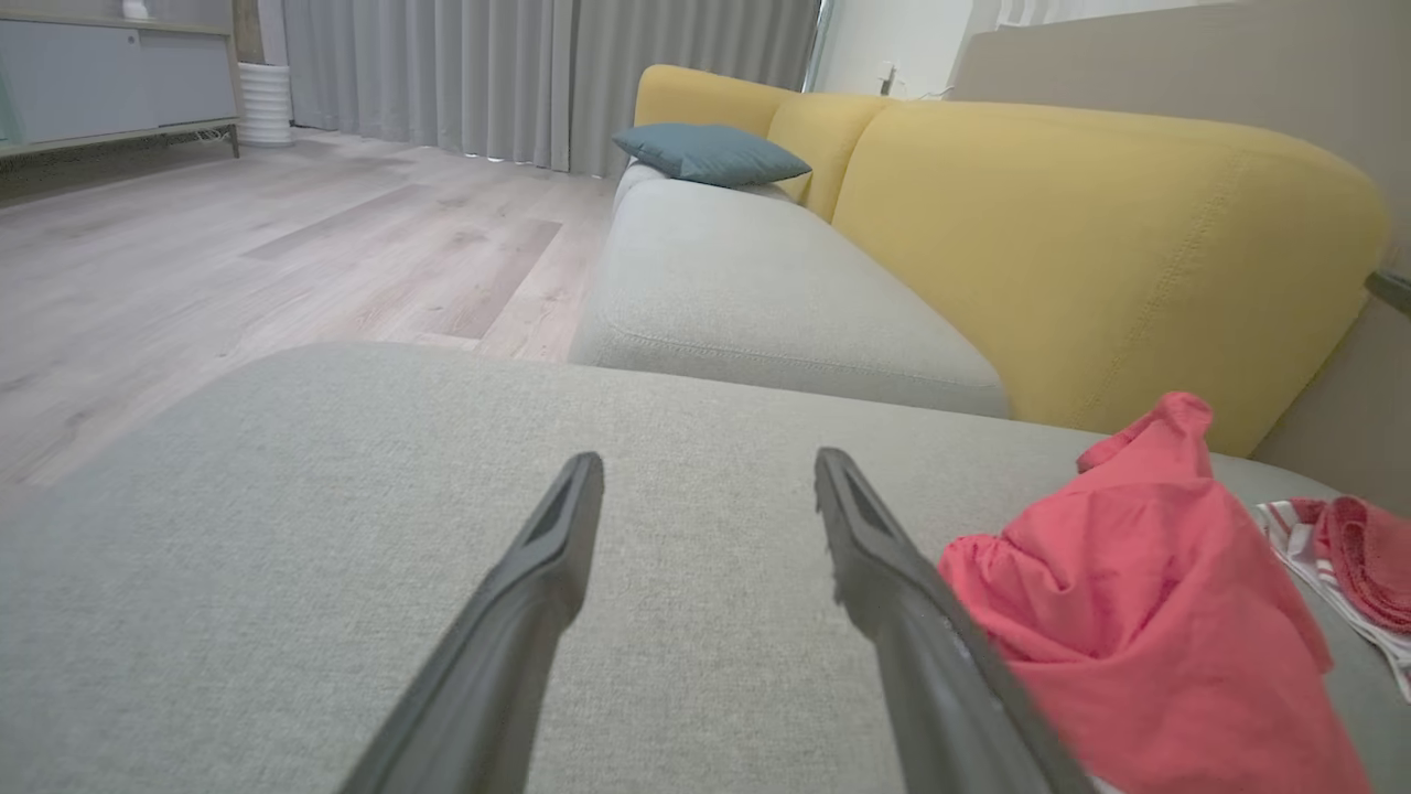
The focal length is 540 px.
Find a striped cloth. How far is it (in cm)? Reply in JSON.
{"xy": [1285, 519], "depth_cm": 35.5}
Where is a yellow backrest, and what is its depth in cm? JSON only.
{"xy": [1139, 249], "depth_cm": 58.5}
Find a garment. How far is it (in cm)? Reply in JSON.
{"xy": [1129, 593], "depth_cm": 19.5}
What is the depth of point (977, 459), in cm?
40.1
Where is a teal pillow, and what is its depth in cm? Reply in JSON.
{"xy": [718, 156], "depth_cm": 157.1}
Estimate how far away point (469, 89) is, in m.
3.152
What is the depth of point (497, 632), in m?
0.066
